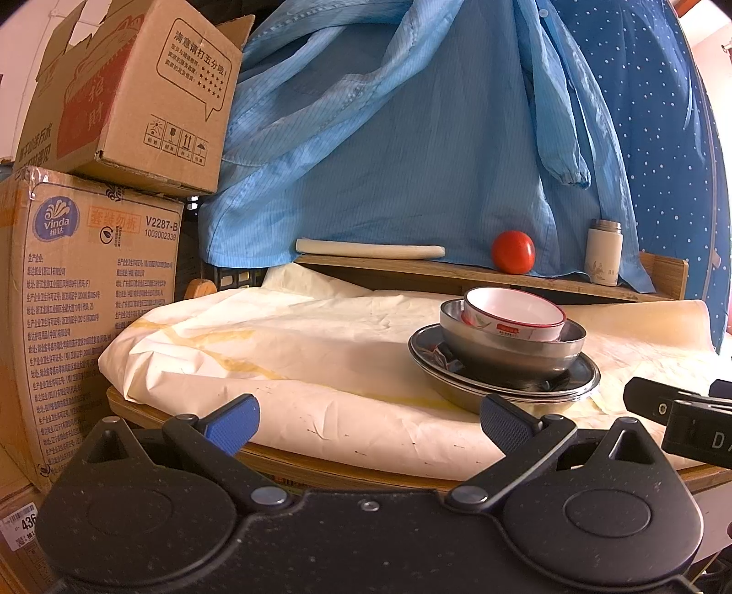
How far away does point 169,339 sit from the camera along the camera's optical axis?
23.4 cm

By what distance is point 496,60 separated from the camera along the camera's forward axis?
1.390ft

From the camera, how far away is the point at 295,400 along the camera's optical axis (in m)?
0.187

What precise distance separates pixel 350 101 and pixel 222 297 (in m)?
0.262

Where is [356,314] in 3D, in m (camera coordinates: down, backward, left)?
(0.002, -0.444, 0.018)

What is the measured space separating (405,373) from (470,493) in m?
0.210

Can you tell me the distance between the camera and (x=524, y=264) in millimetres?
460

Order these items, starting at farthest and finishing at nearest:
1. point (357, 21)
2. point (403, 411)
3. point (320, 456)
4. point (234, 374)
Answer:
point (357, 21) > point (234, 374) > point (403, 411) > point (320, 456)

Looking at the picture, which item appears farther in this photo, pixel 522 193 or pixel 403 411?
pixel 522 193

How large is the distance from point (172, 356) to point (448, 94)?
0.552 meters

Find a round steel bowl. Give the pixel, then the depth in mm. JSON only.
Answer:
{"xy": [513, 345], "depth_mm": 218}

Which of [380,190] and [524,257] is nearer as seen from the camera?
[524,257]

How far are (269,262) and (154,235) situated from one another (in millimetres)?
193

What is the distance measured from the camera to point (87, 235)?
20.6 cm

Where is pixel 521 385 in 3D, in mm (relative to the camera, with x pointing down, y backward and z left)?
(50, -219, -105)

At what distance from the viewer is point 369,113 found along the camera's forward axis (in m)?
0.423

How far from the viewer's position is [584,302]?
472 millimetres

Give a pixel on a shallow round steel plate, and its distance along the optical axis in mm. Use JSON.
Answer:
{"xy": [456, 388], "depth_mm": 210}

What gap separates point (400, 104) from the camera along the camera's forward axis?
486 millimetres
